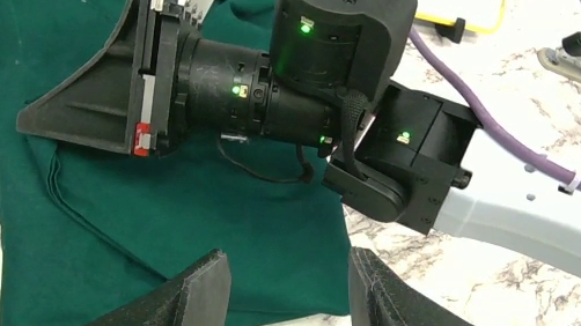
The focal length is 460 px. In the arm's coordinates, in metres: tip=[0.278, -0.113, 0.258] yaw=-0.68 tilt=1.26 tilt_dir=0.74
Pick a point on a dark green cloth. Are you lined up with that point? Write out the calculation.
Dark green cloth: at (101, 227)
Where the gripper would land, going straight down: (170, 322)
Offset right in the picture ≈ -0.059 m
Offset up in the picture ≈ 0.056 m
Picture right, in the arm's axes = (cos(yaw), sin(yaw)) = (cos(-0.68), sin(-0.68)) = (0.778, -0.629)
Picture up, in the arm's axes = (-sin(yaw), cos(yaw)) = (0.629, 0.778)
Move = offset right × picture right + offset up × picture up = -0.059 × (0.778, -0.629) + 0.056 × (0.629, 0.778) = (-0.011, 0.081) m
New position = tip + move = (0.278, -0.113) + (-0.011, 0.081) = (0.267, -0.032) m
Distance to move = √((-0.011)² + 0.081²) = 0.082 m
Lined up (within 0.02 m)? 0.082 ≥ 0.02, so no
